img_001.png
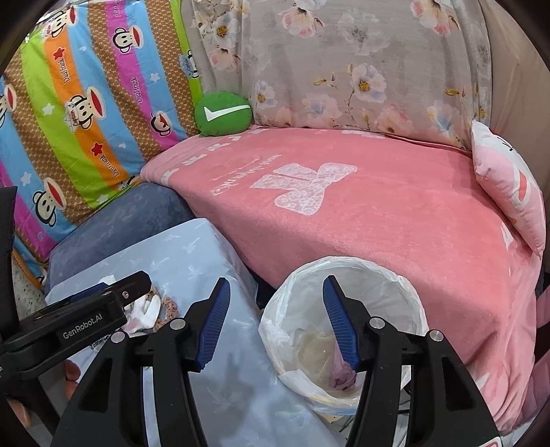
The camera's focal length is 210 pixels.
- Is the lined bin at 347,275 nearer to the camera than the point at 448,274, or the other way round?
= point at 448,274
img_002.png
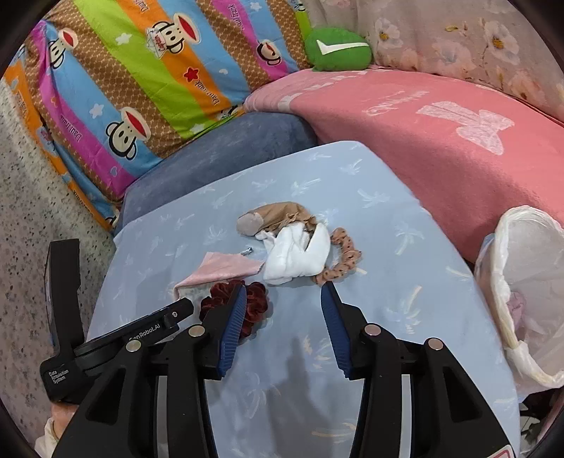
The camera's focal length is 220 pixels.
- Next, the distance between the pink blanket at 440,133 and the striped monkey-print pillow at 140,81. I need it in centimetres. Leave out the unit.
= 96.7
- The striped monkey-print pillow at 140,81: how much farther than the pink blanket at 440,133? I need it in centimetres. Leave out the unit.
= 25.3
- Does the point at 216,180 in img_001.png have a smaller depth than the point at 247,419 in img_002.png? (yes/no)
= no
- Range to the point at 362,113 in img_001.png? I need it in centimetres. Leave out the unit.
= 77.1
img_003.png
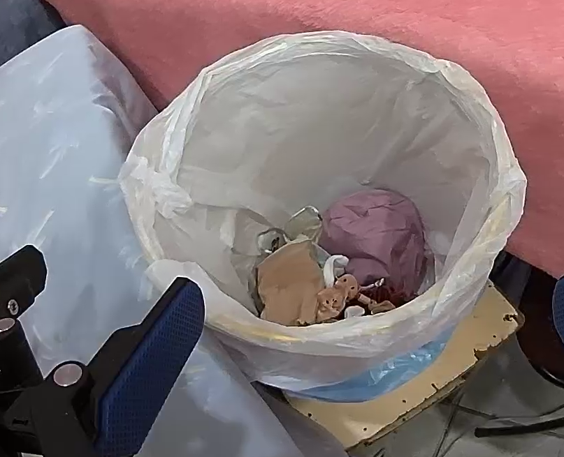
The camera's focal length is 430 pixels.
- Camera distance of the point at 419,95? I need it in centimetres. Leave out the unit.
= 31.2
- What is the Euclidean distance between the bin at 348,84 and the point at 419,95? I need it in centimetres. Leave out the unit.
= 6.4
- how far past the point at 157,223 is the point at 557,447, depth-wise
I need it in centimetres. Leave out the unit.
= 42.9
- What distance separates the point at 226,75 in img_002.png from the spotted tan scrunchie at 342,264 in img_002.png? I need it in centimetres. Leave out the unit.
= 95.1
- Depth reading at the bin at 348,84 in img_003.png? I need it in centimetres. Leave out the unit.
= 34.7
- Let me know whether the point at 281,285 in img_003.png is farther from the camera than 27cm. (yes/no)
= yes
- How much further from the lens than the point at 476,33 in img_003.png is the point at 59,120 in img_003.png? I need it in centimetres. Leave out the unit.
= 11.1
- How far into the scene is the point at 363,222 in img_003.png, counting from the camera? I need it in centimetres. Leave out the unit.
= 40.8
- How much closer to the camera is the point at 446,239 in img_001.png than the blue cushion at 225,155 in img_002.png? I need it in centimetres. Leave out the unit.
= 31.3
